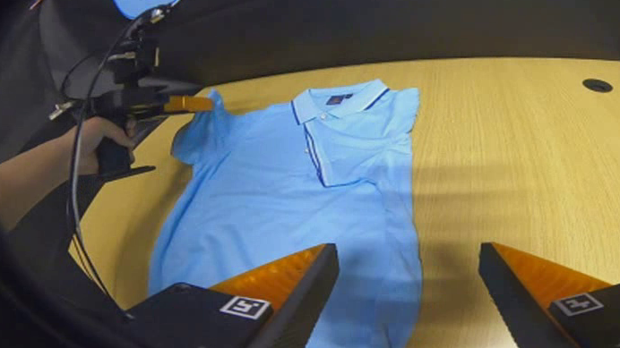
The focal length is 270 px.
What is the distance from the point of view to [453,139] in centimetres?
30.7

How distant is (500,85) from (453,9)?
0.622 feet

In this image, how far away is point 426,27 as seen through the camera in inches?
16.45

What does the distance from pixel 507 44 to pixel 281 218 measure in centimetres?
54.7

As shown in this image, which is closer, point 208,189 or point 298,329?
point 298,329

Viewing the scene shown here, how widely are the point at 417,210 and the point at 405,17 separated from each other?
416 mm

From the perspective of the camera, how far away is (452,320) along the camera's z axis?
167mm

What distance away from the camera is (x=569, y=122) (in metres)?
0.233

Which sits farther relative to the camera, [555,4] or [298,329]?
[555,4]

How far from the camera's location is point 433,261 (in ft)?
0.702

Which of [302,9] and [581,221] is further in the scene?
[302,9]

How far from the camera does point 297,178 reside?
14.59 inches

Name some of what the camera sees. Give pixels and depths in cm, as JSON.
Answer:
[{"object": "wood-grain counter", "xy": [591, 183], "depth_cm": 16.8}]

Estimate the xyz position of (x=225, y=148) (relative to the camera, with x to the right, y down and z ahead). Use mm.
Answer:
(-167, -50, 495)

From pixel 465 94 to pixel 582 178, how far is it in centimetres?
24.8

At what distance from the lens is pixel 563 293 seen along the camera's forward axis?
5.6cm

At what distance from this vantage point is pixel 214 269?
30.6 centimetres

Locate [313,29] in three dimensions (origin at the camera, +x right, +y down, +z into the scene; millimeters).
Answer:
(-19, -344, 508)
